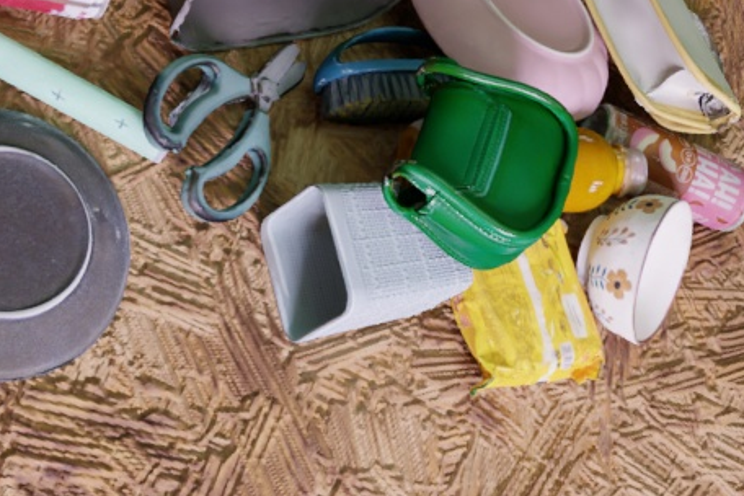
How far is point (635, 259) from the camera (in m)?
1.104
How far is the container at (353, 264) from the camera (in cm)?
102.4
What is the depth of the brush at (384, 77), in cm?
111.8
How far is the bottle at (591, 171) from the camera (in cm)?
111.5
